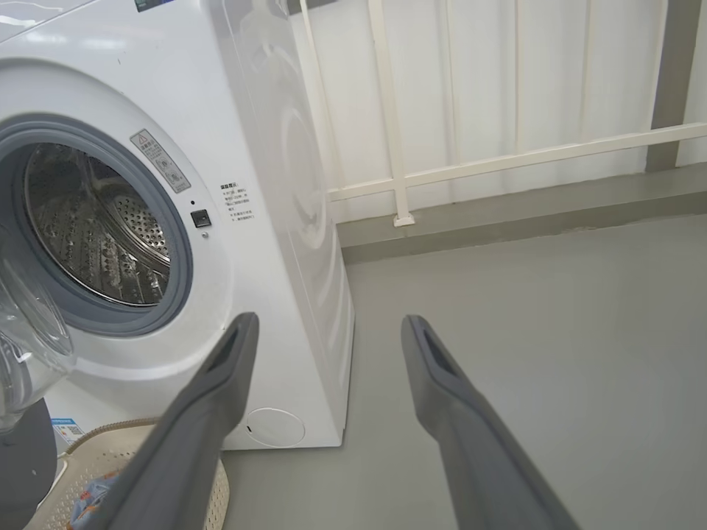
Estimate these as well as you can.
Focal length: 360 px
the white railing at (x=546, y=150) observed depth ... 111.6 cm
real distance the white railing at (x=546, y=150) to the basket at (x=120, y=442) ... 128.6 cm
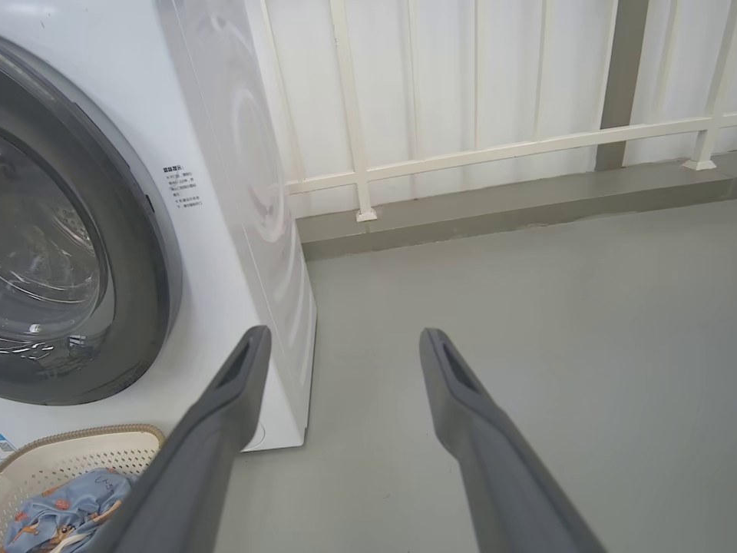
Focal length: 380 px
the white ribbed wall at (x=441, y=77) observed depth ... 111.8 cm
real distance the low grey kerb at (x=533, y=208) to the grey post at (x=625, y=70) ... 46.3 cm
